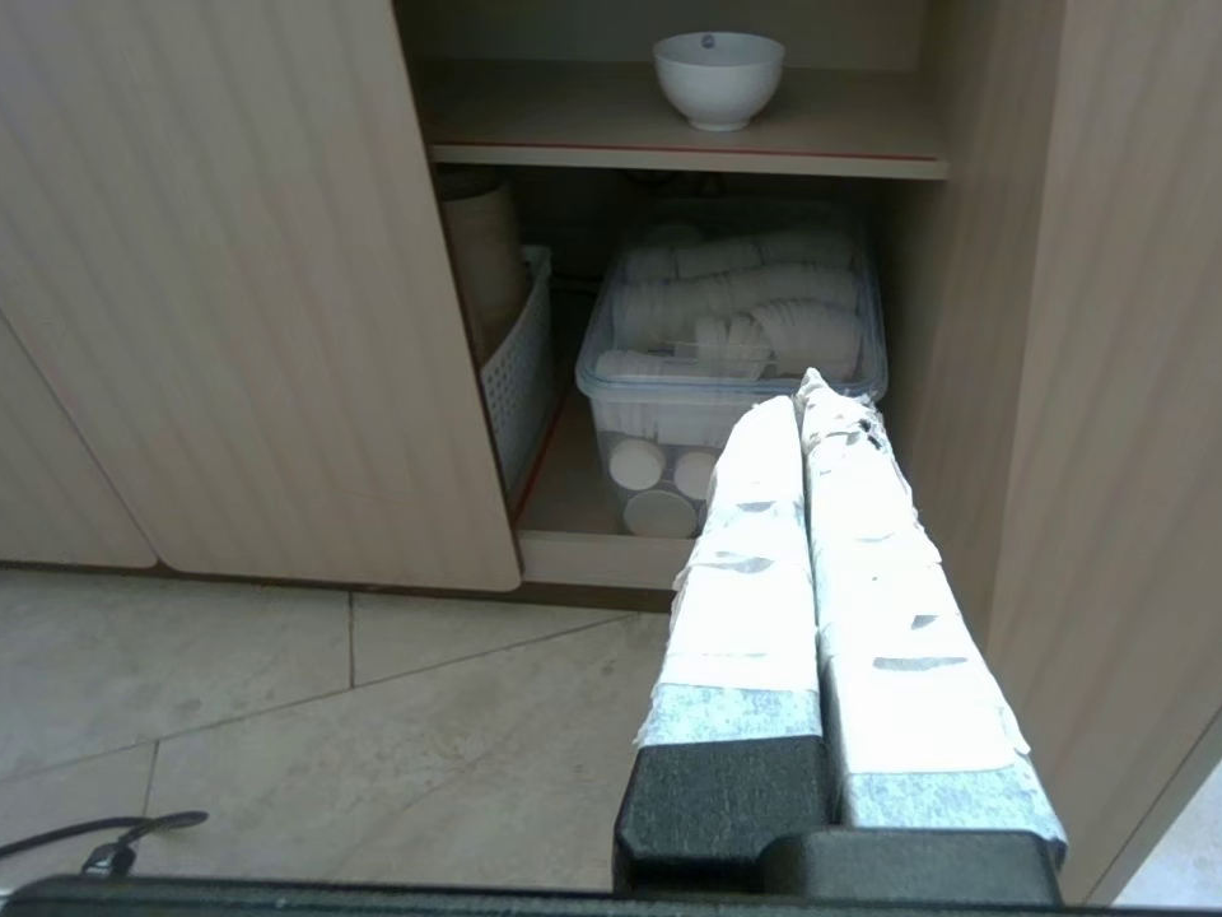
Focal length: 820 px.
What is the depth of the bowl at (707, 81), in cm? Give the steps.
Actual span ~ 10.4 cm
Edges: (660, 81), (778, 81)
Span in the image = 778 - 660 = 118 px
Depth = focal length * actual span / span in the image = 820 * 10.4 / 118 = 72.3 cm
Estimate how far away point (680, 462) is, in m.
0.867
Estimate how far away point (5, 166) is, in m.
0.628
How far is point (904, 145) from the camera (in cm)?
71.7
